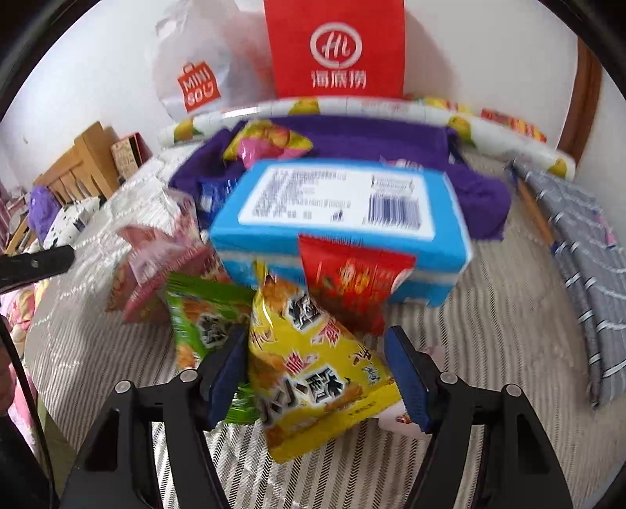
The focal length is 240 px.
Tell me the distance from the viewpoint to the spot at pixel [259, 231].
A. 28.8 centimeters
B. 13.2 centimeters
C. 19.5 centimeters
B. 13.2 centimeters
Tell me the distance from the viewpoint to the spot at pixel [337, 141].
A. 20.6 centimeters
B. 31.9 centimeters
B. 31.9 centimeters
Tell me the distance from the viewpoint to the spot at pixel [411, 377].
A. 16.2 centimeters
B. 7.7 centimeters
B. 7.7 centimeters
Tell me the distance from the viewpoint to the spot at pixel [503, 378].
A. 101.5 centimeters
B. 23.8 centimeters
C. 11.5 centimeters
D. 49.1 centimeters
C. 11.5 centimeters
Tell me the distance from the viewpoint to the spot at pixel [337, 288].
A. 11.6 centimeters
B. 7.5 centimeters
A. 11.6 centimeters
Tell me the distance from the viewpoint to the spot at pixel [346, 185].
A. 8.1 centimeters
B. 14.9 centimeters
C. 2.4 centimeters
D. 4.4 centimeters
B. 14.9 centimeters
